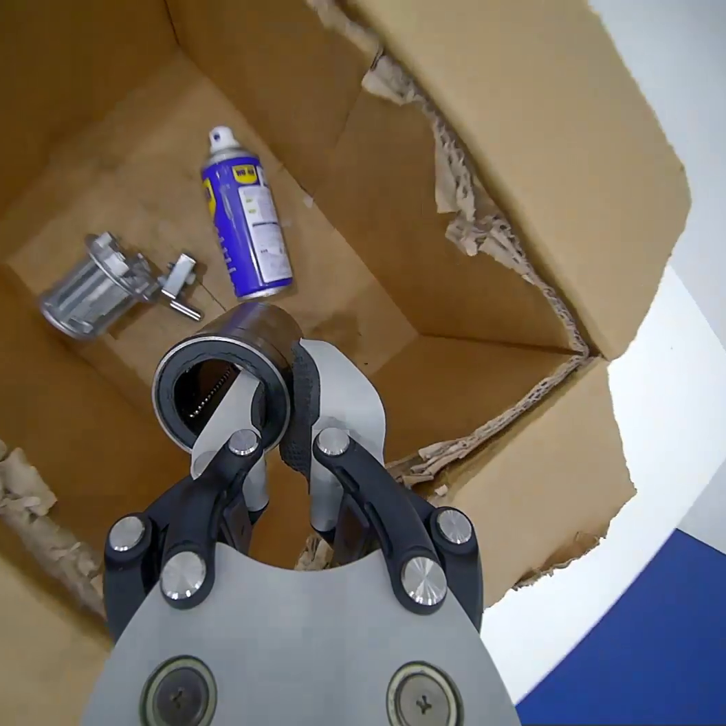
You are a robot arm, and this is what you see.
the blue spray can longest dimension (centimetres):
12.2
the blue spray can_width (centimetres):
4.4
